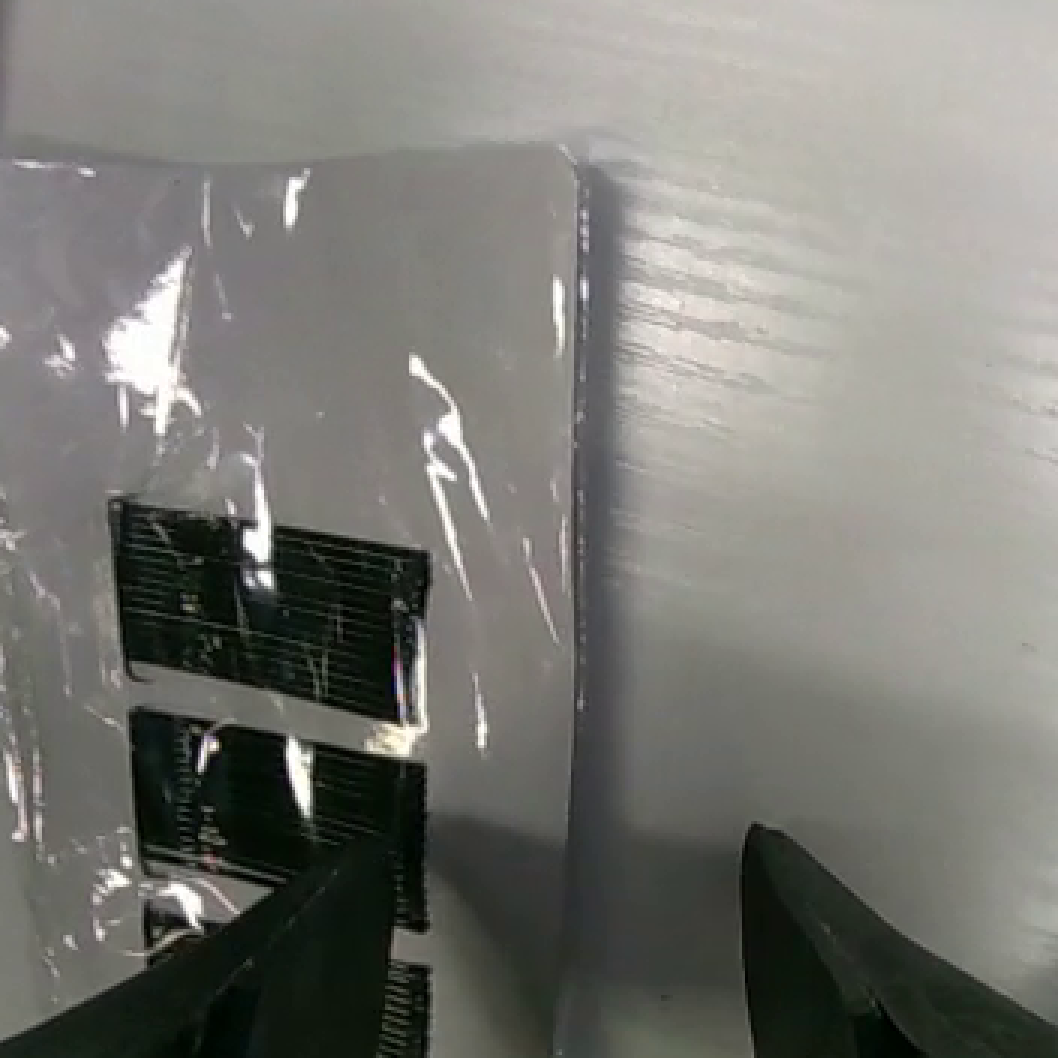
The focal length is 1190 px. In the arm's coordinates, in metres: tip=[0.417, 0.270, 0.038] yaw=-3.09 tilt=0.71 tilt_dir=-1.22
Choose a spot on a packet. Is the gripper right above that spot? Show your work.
Packet: at (275, 755)
Spot straight below the gripper: (565, 856)
Error right in the image ≈ -0.038 m
Error up in the image ≈ 0.012 m
Image right, in the arm's axes = (cos(yaw), sin(yaw)) = (cos(-3.09), sin(-3.09)) = (-0.999, -0.052)
Image up, in the arm's axes = (-sin(yaw), cos(yaw)) = (0.052, -0.999)
Move = error right · image right + error up · image up = -0.038 · (-0.999, -0.052) + 0.012 · (0.052, -0.999) = (0.039, -0.010) m
Goal = tip + move = (0.417, 0.270) + (0.039, -0.010) = (0.456, 0.260) m
Distance to move = √(0.039² + (-0.010)²) = 0.040 m
Lined up (within 0.02 m)? 0.040 ≥ 0.02, so no
